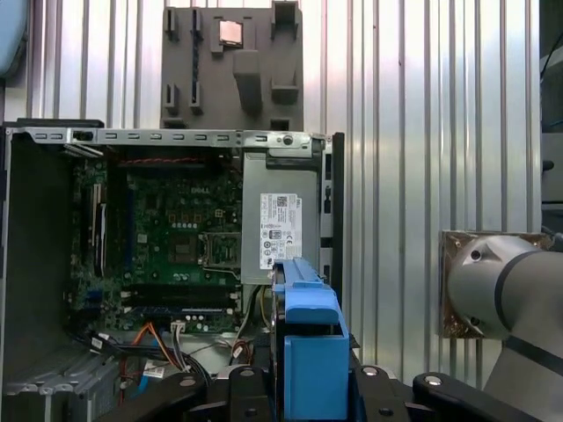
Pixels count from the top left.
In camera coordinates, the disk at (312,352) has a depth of 11.4 cm.
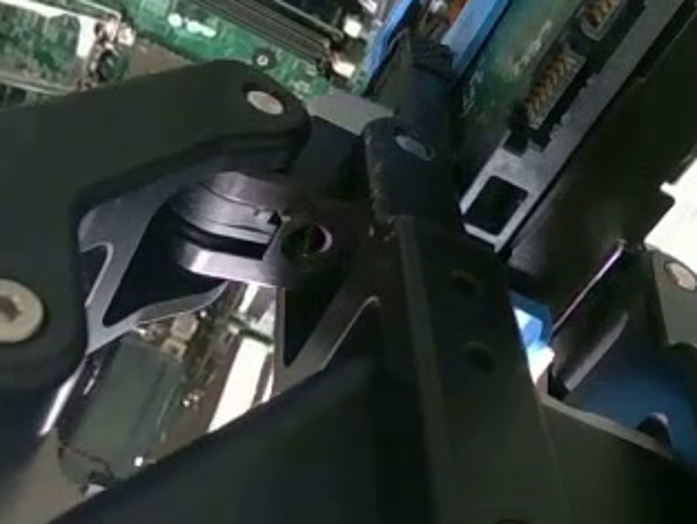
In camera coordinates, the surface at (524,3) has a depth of 13.6 cm.
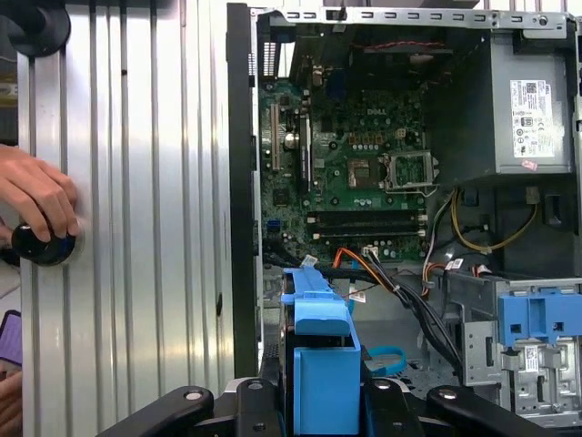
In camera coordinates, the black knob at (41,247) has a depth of 42.2 cm.
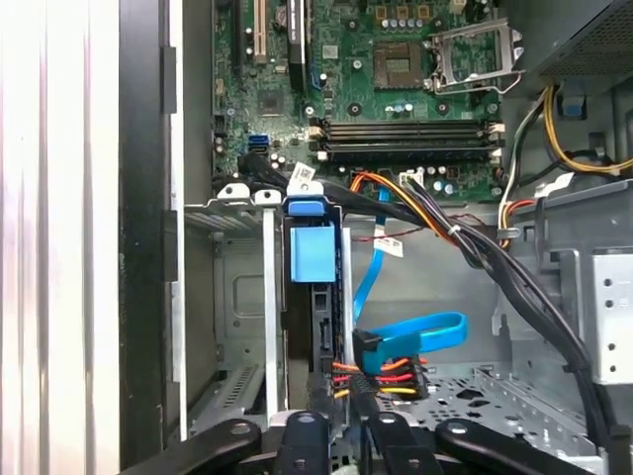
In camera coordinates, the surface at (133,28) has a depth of 17.3 cm.
